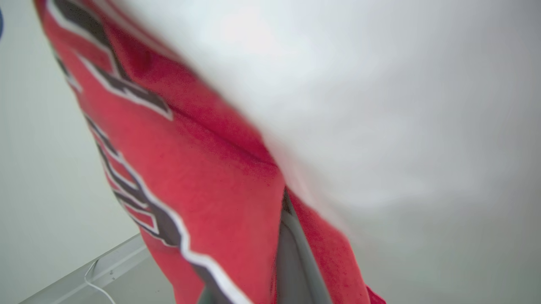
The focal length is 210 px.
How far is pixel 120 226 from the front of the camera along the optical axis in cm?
61.9

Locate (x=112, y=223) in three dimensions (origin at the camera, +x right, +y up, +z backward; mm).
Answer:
(-463, -162, -599)

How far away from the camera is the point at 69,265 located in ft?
1.735

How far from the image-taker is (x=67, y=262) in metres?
0.524

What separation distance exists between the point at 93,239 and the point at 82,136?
11.33 inches

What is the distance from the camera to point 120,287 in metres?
0.573

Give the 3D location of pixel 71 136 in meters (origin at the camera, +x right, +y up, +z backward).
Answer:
(-0.479, 0.079, -0.483)

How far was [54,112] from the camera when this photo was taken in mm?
441

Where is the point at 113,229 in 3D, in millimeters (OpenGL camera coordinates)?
(-463, -179, -604)

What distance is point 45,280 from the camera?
49.2 centimetres

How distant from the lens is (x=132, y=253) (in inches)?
25.52

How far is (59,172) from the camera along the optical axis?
0.478m

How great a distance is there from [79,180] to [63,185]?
0.033 metres

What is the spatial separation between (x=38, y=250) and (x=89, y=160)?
24.8cm

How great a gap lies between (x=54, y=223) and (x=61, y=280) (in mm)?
169

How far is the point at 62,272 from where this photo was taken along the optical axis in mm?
517

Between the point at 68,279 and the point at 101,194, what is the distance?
9.68 inches
